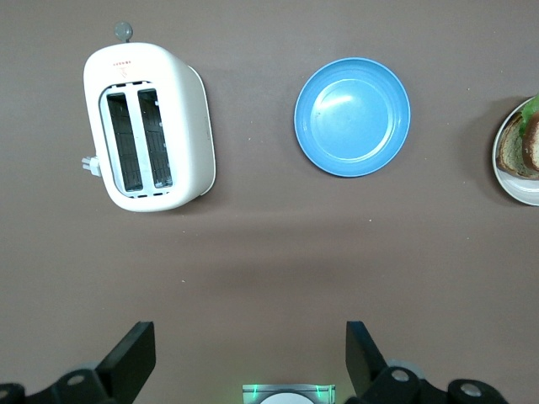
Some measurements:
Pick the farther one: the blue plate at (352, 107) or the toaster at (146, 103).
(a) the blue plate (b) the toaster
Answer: (a)
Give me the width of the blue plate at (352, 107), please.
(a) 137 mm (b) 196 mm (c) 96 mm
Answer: (b)
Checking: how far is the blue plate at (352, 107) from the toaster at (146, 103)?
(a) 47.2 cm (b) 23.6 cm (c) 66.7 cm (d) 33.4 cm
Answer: (d)
